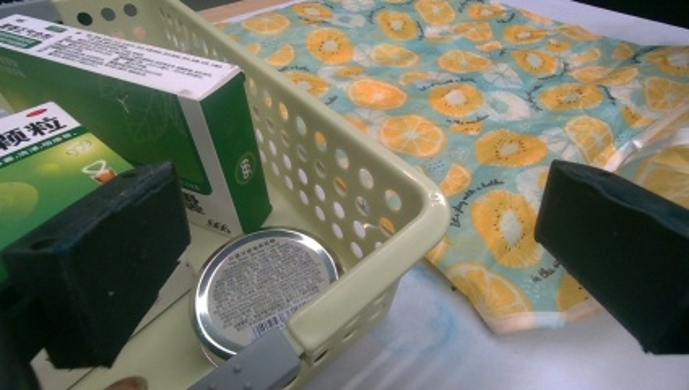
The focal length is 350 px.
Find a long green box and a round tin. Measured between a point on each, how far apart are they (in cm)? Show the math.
Long green box: at (138, 104), depth ~ 14.8 cm
Round tin: at (264, 285), depth ~ 15.7 cm
Difference across the image ~ 9.3 cm
Depth difference = 15.7 - 14.8 = 0.9 cm
Straight-line distance = sqrt(difference across the image**2 + depth difference**2) = sqrt(9.3**2 + 0.9**2) = 9.3 cm
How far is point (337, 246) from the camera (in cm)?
18.9
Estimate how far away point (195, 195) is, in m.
0.18
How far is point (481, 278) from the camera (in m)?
0.18
